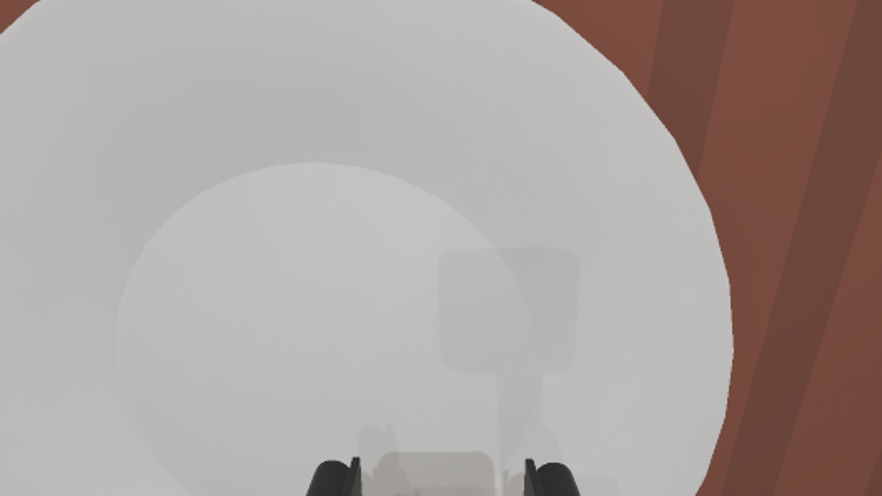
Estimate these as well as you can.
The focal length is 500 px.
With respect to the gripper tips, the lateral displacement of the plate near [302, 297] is 1.8 in left.
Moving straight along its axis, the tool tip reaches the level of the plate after 1.5 in.
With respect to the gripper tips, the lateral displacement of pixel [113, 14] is 3.2 in left.
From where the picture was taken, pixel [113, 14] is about 4.7 in away.
